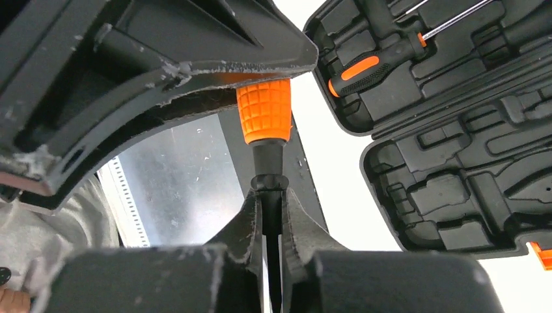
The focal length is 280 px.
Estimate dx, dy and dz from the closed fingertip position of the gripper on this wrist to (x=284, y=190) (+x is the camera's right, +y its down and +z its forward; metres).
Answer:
(0.007, -0.002, -0.019)

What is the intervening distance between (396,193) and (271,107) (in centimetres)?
24.1

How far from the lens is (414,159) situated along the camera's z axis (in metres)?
0.28

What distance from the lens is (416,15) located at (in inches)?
10.10

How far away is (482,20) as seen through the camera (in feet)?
0.76

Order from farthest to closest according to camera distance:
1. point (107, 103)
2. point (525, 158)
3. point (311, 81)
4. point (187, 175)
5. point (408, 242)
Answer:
point (187, 175), point (311, 81), point (408, 242), point (525, 158), point (107, 103)

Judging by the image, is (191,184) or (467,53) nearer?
(467,53)

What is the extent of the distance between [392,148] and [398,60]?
9.1 centimetres

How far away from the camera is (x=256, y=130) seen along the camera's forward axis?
0.419ft

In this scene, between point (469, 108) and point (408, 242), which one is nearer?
point (469, 108)

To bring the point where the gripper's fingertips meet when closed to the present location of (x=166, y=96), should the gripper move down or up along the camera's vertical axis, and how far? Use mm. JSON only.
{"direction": "up", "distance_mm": 37}

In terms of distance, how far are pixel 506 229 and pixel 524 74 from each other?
5.68 inches

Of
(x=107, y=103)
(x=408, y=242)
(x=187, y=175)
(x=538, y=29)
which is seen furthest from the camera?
(x=187, y=175)

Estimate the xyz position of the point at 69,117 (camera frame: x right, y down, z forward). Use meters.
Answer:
(-0.052, -0.010, 0.071)

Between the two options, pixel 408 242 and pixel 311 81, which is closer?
pixel 408 242

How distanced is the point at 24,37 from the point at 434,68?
0.954 feet

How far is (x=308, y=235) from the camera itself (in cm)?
8.1

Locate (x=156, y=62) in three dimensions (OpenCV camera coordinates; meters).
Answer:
(-0.033, -0.027, 0.080)

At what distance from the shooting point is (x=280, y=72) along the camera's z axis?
0.12 metres

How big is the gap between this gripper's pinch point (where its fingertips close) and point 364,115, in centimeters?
20.1

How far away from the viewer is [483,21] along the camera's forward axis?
231 millimetres

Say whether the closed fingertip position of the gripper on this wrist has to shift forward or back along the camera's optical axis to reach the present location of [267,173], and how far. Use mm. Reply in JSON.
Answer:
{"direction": "back", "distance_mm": 20}

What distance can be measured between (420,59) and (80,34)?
28.0cm

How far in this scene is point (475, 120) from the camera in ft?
0.84

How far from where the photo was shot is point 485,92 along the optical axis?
24.0cm

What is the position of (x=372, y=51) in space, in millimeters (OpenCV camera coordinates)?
(101, -106, 280)
